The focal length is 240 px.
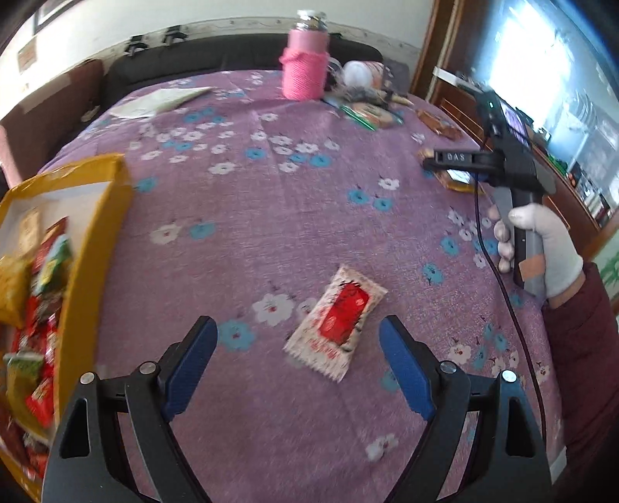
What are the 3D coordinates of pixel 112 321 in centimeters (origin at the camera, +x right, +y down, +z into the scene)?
(-13.1, 4.8, 12.6)

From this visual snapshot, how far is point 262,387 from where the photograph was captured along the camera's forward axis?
121 mm

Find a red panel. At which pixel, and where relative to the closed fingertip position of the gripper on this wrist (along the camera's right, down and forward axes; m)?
(336,322), offset (0.025, 0.010, 0.020)

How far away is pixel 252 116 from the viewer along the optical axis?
305mm

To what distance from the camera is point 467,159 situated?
187 millimetres

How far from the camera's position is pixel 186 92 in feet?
1.28

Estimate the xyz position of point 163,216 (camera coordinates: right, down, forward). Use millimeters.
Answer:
(-119, -34, 186)

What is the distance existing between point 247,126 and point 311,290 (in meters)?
0.24

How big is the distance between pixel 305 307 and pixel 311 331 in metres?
0.02

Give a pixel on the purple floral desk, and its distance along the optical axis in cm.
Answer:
(271, 217), 19.8 cm

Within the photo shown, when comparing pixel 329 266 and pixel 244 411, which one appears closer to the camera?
pixel 244 411

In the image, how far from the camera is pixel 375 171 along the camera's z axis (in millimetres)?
261

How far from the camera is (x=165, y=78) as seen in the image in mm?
943

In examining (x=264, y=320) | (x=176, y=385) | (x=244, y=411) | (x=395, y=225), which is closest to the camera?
(x=176, y=385)

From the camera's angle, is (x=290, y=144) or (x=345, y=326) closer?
(x=345, y=326)

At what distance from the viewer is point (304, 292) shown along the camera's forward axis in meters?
0.16

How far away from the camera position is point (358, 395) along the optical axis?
4.83 inches

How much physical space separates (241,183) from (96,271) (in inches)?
6.01

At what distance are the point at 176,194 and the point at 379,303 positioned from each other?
7.92 inches
